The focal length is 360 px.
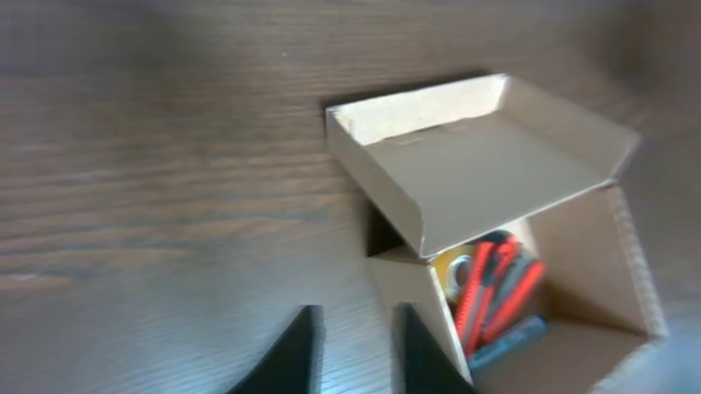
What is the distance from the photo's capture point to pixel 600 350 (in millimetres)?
303

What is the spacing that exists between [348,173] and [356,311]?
119 mm

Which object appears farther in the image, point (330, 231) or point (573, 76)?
point (573, 76)

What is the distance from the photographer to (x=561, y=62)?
0.442 metres

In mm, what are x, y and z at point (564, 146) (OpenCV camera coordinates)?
(191, -47, 320)

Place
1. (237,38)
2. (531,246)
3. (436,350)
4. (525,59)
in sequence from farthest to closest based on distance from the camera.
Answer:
(525,59), (531,246), (237,38), (436,350)

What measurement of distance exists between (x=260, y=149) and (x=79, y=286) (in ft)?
0.507

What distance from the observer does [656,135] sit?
0.501 meters

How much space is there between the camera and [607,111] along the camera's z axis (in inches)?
18.32

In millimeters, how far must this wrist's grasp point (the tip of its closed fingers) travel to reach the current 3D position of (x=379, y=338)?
232

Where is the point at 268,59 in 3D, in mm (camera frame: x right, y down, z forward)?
(-72, -117, 300)

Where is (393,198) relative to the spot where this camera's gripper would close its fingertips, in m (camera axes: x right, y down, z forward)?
(0.027, -0.033, 0.138)

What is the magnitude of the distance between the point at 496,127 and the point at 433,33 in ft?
0.390

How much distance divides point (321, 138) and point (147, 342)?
0.201 metres

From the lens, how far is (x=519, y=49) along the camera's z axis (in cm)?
41.7

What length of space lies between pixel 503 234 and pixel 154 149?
0.312 m

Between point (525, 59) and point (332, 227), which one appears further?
point (525, 59)

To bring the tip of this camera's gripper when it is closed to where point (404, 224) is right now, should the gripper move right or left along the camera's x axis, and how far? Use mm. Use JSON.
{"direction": "right", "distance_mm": 33}

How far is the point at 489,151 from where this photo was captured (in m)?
0.315

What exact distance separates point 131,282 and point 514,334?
13.43 inches

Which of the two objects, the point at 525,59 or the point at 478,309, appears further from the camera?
the point at 525,59

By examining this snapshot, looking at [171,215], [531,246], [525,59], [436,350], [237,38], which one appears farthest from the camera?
[525,59]

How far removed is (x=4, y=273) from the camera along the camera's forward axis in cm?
22.0

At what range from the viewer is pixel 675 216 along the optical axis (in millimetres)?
495

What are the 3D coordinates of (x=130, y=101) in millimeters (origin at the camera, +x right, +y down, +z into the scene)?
(-163, -70, 257)

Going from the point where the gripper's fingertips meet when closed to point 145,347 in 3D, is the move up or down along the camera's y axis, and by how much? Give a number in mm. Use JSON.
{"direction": "down", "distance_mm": 70}

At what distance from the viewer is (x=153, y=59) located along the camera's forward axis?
0.266 m
